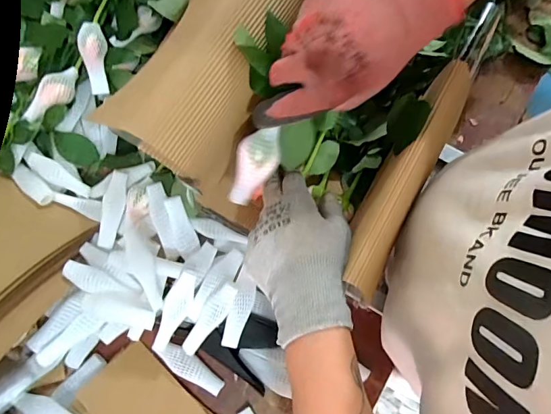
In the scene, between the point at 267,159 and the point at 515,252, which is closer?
the point at 515,252

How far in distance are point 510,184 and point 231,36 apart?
0.756 ft

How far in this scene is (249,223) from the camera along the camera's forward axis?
0.41m

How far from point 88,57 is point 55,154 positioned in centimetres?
12.5

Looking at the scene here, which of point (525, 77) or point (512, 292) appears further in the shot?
point (525, 77)

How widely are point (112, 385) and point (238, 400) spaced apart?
13.7 centimetres

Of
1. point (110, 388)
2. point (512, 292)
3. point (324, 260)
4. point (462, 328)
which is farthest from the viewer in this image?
point (110, 388)

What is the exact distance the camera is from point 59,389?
16.62 inches

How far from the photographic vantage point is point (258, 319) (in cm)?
43.0

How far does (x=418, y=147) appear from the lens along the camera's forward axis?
0.31 metres

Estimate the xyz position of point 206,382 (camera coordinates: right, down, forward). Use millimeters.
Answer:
(-75, 193, 426)

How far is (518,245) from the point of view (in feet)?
0.62

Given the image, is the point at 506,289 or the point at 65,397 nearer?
the point at 506,289

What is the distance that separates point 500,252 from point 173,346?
0.35m

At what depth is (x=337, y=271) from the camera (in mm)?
293

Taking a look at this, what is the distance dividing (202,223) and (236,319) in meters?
0.12

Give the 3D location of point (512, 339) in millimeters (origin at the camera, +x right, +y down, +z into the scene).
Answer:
(100, 56, 162)

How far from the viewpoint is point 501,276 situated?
18.4 centimetres

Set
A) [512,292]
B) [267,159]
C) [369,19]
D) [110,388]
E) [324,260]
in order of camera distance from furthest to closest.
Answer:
[110,388], [267,159], [324,260], [369,19], [512,292]

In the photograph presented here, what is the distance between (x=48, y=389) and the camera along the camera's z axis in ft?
1.39

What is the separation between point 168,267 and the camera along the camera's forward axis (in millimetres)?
420

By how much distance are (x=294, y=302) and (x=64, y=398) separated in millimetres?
305

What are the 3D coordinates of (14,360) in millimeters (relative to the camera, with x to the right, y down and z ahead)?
(-270, 158, 400)
